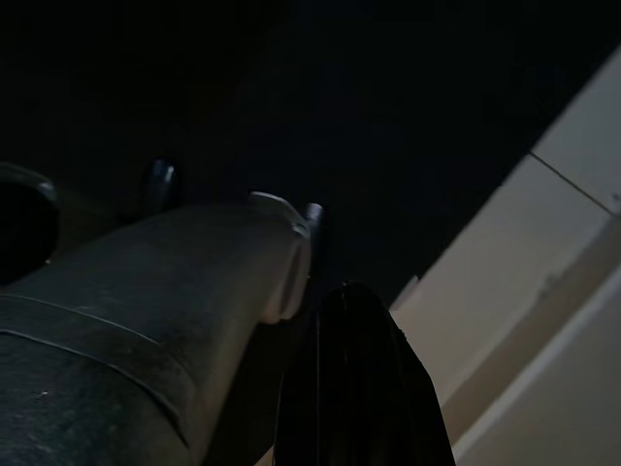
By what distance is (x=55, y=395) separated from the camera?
0.09m

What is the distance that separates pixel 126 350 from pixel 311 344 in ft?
0.18

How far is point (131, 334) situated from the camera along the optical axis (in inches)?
4.28

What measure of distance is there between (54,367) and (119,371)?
0.048 ft

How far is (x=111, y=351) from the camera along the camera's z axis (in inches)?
4.03

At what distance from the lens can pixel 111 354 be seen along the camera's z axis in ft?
0.33

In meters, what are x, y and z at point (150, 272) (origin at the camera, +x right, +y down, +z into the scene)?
(-0.053, 0.015, 0.130)

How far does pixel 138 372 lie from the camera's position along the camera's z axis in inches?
4.00

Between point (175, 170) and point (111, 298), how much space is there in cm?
54.3

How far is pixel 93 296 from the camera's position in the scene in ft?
0.38

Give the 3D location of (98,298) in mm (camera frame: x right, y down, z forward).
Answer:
(-62, 21, 115)

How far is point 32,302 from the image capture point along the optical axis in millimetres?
110

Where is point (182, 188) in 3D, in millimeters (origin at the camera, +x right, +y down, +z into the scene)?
(-204, -61, 625)

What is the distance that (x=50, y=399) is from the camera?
91 millimetres

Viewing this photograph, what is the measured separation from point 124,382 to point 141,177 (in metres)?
0.58

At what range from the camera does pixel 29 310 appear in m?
0.11
